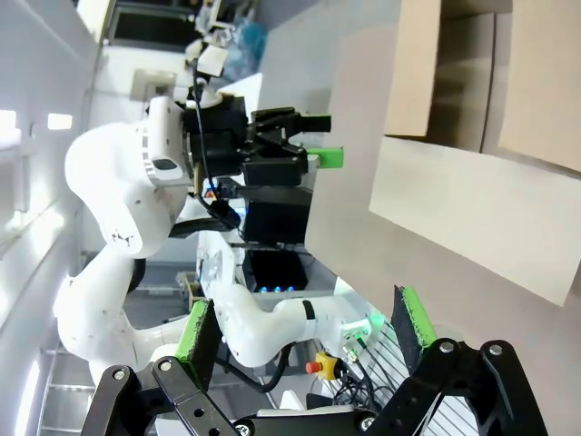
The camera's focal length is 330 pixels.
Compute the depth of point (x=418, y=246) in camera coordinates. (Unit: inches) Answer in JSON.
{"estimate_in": 21.6}
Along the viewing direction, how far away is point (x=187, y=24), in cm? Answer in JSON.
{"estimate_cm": 556.8}
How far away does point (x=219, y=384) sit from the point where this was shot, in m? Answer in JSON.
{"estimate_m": 3.990}
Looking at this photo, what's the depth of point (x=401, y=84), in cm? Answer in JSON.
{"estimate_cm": 44.6}
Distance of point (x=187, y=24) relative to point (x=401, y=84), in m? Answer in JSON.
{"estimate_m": 6.787}
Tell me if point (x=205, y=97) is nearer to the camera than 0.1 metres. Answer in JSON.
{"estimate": false}
